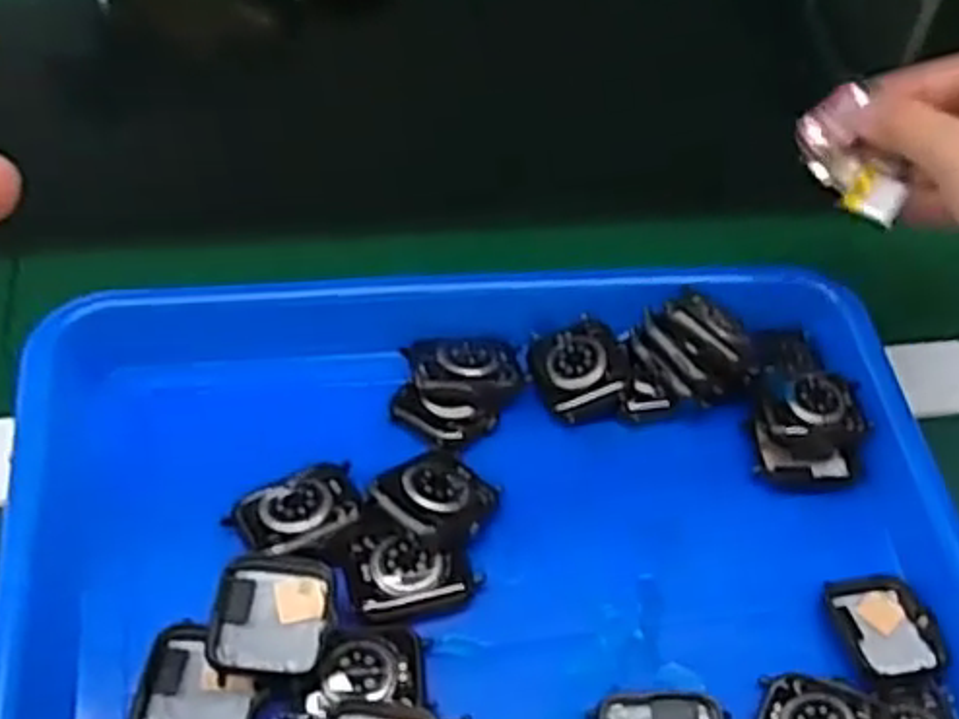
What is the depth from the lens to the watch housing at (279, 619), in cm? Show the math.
Edges: (210, 619), (335, 619)
Real span across the line of sight ≈ 4.0 cm
Span in pixels = 335 − 210 = 125 px
Focal length ≈ 1090 px
Distance = focal length × real span / span in pixels = 1090 × 4.0 / 125 = 34.9 cm
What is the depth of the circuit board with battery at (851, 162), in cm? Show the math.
Edges: (831, 94), (889, 229)
Real span across the line of sight ≈ 5.7 cm
Span in pixels = √((889 − 831)² + (229 − 94)²) = 147 px
Distance = focal length × real span / span in pixels = 1090 × 5.7 / 147 = 42.3 cm
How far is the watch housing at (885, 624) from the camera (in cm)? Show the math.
Edges: (834, 630), (940, 630)
Real span across the line of sight ≈ 3.7 cm
Span in pixels = 940 − 834 = 106 px
Distance = focal length × real span / span in pixels = 1090 × 3.7 / 106 = 38.0 cm
